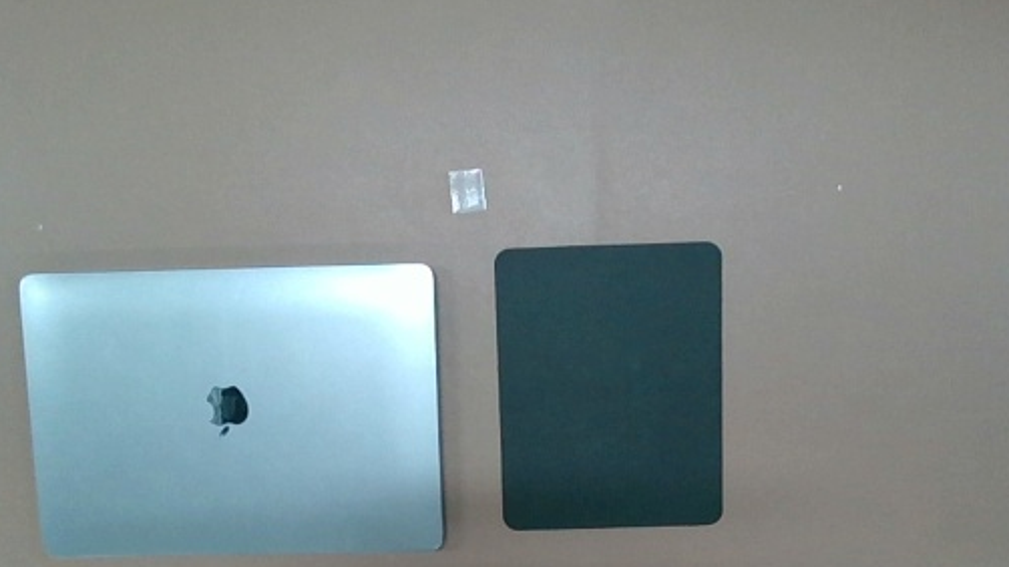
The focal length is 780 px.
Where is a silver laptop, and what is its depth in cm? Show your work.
Pixel: (220, 409)
Edges: (32, 417), (437, 406)
Apparent span = √((437 - 32)² + (417 - 406)²) = 405 px
Actual span ≈ 30.4 cm
Distance = focal length · actual span / apparent span = 780 · 30.4 / 405 = 58.5 cm
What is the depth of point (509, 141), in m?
0.55
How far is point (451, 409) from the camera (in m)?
0.57
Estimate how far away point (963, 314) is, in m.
0.56
